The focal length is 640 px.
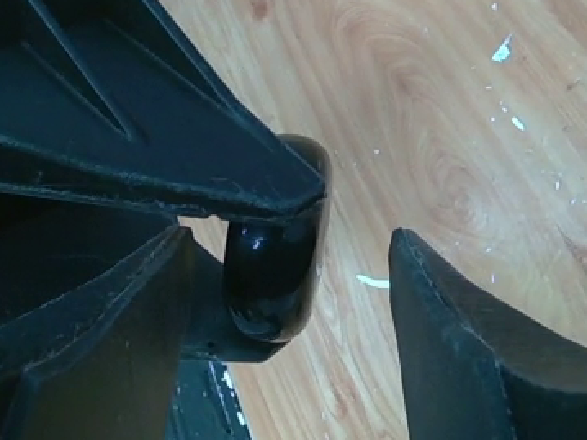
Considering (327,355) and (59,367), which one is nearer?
(59,367)

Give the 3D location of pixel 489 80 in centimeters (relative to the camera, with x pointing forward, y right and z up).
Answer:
(32.9, 10.4, 7.4)

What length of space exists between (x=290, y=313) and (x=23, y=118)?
0.219ft

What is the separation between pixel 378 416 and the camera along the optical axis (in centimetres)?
32.8

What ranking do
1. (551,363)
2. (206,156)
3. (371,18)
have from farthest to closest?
1. (371,18)
2. (206,156)
3. (551,363)

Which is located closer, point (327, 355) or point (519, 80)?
point (519, 80)

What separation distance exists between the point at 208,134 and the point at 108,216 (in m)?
0.066

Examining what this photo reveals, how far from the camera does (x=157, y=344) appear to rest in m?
0.119

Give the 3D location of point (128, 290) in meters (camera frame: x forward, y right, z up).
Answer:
(0.106, -0.027, -0.011)

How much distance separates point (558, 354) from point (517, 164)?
0.829 ft

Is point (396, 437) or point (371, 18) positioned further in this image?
point (371, 18)

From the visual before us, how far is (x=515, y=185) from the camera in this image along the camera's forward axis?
312 millimetres

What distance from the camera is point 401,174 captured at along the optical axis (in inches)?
13.62

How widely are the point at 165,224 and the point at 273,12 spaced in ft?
0.903

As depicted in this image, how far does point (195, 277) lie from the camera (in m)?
0.165

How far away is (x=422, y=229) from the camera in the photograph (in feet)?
1.094

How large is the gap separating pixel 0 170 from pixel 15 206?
0.208ft

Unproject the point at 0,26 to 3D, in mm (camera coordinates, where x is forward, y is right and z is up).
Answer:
(134, -63, 41)

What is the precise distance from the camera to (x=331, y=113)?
377 mm

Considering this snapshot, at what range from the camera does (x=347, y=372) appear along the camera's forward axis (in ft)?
1.120

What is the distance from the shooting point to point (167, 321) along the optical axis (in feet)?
0.414

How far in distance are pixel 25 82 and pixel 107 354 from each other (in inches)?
2.68

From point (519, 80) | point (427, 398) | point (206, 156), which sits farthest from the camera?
point (519, 80)
